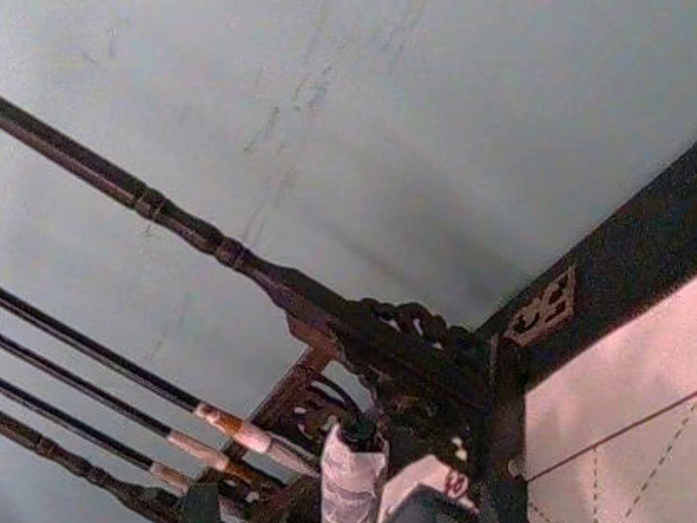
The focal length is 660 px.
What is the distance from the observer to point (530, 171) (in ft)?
1.17

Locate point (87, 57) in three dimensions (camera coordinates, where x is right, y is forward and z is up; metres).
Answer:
(-0.148, 0.372, 0.116)

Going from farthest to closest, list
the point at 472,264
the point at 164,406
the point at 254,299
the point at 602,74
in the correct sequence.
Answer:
the point at 164,406 → the point at 254,299 → the point at 472,264 → the point at 602,74

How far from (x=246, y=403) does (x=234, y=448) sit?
0.628ft

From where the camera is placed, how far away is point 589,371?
0.29 m

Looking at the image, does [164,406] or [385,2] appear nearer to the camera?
[385,2]

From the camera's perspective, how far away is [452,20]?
31.5 centimetres

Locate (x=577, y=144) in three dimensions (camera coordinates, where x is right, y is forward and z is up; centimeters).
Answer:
(11.5, 34.0, 5.9)

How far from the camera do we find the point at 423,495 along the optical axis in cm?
22.5

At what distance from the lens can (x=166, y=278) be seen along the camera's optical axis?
480 millimetres

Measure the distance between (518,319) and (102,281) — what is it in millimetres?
313

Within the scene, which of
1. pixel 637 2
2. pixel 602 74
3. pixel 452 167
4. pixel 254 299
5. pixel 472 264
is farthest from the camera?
pixel 254 299

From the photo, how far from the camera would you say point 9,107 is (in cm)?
26.9

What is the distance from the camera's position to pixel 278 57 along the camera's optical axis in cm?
34.7

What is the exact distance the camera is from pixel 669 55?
30.2cm

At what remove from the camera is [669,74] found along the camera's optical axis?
1.009ft

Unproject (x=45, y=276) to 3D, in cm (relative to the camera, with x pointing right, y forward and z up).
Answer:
(-24.1, 51.3, -1.2)

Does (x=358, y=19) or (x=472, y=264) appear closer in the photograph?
(x=358, y=19)

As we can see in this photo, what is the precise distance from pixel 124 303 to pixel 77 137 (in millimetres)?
149

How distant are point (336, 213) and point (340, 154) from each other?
1.63 inches

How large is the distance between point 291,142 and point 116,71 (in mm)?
108

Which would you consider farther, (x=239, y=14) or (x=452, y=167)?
(x=452, y=167)

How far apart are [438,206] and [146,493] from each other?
277mm
